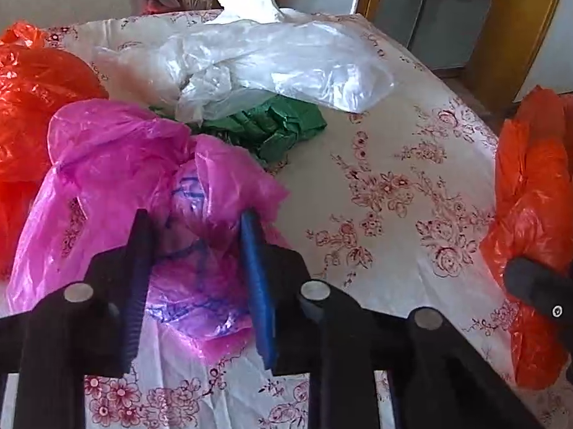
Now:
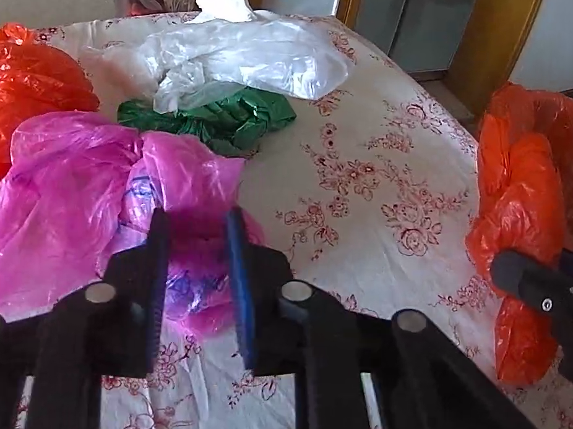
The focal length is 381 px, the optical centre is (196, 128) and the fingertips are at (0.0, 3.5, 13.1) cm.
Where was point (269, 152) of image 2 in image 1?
[298, 165]
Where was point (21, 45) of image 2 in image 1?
[31, 48]
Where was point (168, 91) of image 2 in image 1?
[191, 98]
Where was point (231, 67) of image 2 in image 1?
[261, 73]
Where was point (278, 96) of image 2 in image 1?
[311, 105]
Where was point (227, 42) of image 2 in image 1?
[256, 45]
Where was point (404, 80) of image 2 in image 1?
[435, 84]
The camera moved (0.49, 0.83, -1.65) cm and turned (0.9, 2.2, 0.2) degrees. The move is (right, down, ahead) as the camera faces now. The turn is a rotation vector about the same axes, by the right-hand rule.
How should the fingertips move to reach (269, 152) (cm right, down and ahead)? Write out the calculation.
Match in image 1: (298, 165)
Lens distortion: small
Without the rotation = (298, 165) rotated by (-0.9, -2.2, -0.2) degrees = (283, 170)
Disparity in y = 170 - 152 = 18 px
Pixels from centre = 170 - 128 = 42 px
Depth = (focal length · move down - pixels from centre · move ahead) / disparity = (381 · 0.83 - 42 · (-1.65)) / 18 = (316.23 - (-69.3)) / 18 = 385.53 / 18 = 21.4 cm
Right of the camera = (x - centre x) · depth / focal length = (269 - 196) · 21.4 / 381 = 4.1 cm
Down from the camera = (y - centre y) · depth / focal length = (152 - 128) · 21.4 / 381 = 1.3 cm
Offset = (right, down, depth) - fingertips = (4.1, 1.3, 21.4) - (0.0, 3.5, 13.1) = (4.1, -2.2, 8.3) cm
Would the fingertips close on that exact spot? no
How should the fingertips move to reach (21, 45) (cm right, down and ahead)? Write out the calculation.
Match in image 1: (31, 48)
Lens distortion: too large to triangulate
Estimated depth ≈ 17.5 cm
Right of the camera ≈ -8.8 cm
Down from the camera ≈ -4.2 cm
Offset = (right, down, depth) - fingertips = (-8.8, -4.2, 17.5) - (0.0, 3.5, 13.1) = (-8.8, -7.7, 4.4) cm
Would the fingertips close on that exact spot? no
